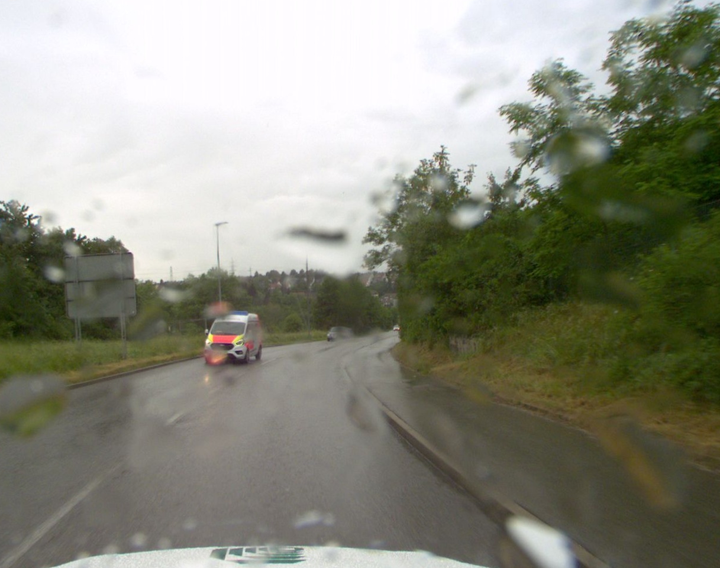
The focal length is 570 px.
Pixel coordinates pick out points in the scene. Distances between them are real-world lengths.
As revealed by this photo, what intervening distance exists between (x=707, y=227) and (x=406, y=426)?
15.3 feet

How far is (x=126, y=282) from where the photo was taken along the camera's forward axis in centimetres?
2160

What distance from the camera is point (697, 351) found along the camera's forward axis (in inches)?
303

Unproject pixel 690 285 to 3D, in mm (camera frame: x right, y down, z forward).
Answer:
(4194, 68, 8579)

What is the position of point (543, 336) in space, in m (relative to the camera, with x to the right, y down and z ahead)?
(3.77, 1.16, 13.29)

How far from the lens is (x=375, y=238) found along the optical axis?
38.7 meters

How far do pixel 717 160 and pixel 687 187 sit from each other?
1486mm

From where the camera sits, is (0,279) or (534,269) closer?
(534,269)

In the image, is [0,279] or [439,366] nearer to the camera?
[439,366]

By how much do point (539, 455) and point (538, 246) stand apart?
10128 mm

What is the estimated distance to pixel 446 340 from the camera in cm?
2179

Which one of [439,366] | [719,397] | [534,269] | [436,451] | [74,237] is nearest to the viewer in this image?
[436,451]

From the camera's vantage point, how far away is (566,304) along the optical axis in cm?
1492

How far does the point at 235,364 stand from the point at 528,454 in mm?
19555

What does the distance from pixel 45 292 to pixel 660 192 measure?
38.7 meters

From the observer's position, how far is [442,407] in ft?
34.4

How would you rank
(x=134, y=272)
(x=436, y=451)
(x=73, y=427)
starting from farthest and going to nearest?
(x=134, y=272) > (x=73, y=427) > (x=436, y=451)

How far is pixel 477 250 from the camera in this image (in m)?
19.8

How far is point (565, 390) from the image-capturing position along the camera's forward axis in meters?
10.2

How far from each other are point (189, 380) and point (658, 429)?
1273 cm

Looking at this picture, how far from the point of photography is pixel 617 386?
9342mm

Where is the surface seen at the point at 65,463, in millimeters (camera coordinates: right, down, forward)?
(-3373, 2021, 5926)

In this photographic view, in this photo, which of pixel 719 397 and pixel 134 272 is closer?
pixel 719 397
